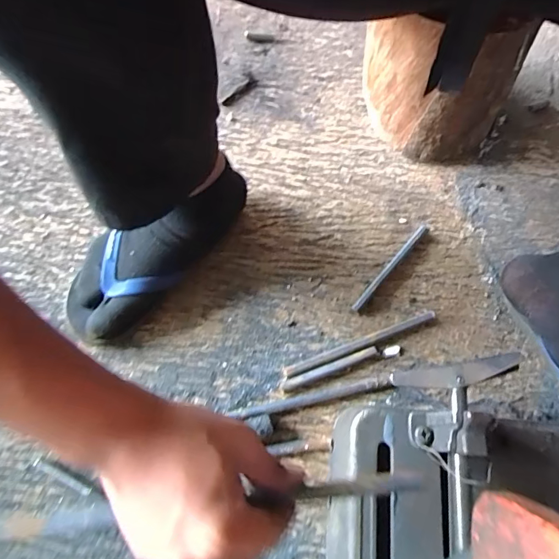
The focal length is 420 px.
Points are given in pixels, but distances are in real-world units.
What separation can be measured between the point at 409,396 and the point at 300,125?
1.304ft

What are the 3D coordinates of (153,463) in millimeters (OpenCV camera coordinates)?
(-64, 94, 216)

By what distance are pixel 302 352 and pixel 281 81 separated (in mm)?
412

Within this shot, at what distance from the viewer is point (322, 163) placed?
0.588 metres

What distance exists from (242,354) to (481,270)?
322 mm

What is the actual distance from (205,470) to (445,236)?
1.488 ft

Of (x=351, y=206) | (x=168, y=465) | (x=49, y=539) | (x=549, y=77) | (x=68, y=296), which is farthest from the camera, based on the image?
(x=549, y=77)

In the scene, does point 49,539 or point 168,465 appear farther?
point 49,539

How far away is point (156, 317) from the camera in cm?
49.6

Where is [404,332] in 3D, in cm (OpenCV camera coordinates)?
(15.0, 6.3, 50.7)

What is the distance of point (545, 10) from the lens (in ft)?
1.097

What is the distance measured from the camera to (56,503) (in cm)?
43.0

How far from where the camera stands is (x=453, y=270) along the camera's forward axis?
543 millimetres

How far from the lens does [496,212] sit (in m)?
0.571

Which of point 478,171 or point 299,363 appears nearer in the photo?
point 299,363

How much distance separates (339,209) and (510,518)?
43.2cm

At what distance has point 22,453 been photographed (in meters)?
0.443

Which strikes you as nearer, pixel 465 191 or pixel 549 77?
pixel 465 191

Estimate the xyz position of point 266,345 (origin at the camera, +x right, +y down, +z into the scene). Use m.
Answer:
(-0.016, 0.078, 0.496)

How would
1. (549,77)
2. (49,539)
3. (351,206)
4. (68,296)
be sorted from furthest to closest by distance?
(549,77) > (351,206) > (68,296) > (49,539)

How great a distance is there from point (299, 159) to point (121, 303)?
1.013 ft

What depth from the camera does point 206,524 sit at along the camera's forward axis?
208mm

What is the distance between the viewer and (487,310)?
523 mm
